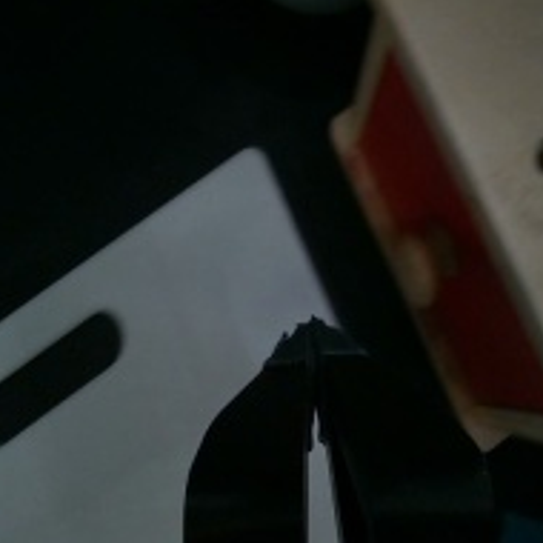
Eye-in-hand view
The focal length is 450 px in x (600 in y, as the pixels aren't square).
- How far is the spot at pixel (47, 378) from me, looking through this camera (centimeters)?
- 23.2 cm
- I want to know how far the spot at pixel (481, 495) is from the camera. (in centimeters)
- 6.9 cm
- How far does the camera sit from the spot at pixel (92, 352) (centimeters)?
- 23.3 cm
- What's the straight distance from the spot at pixel (481, 495) over to the spot at pixel (215, 298) (centimeters)?
- 17.8 cm
